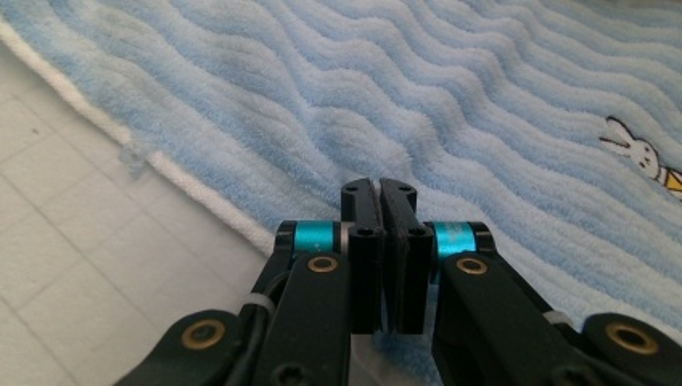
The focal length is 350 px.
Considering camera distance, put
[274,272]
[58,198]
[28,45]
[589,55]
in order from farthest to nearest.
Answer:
[589,55], [28,45], [58,198], [274,272]

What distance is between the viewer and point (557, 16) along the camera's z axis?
19.9 centimetres

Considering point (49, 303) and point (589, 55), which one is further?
point (589, 55)

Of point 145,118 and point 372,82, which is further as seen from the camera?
point 372,82

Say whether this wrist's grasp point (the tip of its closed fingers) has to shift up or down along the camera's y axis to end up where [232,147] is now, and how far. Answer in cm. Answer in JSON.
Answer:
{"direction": "up", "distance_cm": 2.4}

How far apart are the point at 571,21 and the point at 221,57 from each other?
195mm

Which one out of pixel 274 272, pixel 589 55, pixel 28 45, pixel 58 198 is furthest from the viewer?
pixel 589 55

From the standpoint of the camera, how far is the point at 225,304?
98 mm

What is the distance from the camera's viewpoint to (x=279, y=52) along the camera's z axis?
0.151 metres

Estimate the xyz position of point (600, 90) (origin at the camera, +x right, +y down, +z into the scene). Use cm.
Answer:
(12.6, -4.9, 16.7)

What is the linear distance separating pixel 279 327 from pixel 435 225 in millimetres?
45

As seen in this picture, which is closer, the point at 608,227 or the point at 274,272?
the point at 274,272

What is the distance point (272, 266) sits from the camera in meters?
0.076

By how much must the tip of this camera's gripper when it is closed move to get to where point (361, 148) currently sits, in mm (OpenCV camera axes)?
(-2, -24, 17)

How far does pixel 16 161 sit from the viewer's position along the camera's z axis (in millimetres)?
114

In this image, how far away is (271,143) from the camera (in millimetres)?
126

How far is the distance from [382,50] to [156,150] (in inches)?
4.11

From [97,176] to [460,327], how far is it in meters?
0.118

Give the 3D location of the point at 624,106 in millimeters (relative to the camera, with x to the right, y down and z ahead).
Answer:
(134, -41, 163)

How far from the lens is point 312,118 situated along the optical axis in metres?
0.136

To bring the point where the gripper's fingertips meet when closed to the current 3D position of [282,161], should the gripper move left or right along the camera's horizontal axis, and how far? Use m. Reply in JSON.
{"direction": "left", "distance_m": 0.030}

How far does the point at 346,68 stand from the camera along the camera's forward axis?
0.495 feet

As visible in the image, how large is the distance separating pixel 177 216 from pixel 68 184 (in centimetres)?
3.8

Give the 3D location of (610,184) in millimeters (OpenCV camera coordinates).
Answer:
(107, -4, 137)

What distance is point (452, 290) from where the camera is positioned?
6.6 centimetres

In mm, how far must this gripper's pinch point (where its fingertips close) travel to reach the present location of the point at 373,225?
34
